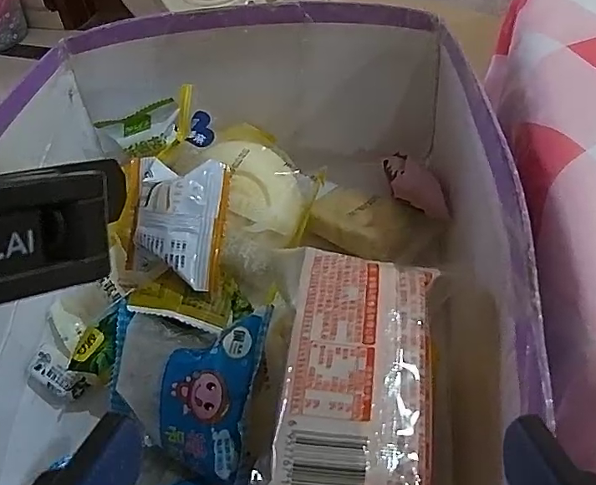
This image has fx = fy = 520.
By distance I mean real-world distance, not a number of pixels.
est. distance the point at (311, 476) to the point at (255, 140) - 8.4 inches
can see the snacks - Y
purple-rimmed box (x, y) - (525, 296)
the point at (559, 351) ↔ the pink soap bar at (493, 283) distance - not visible
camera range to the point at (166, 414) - 7.9 inches
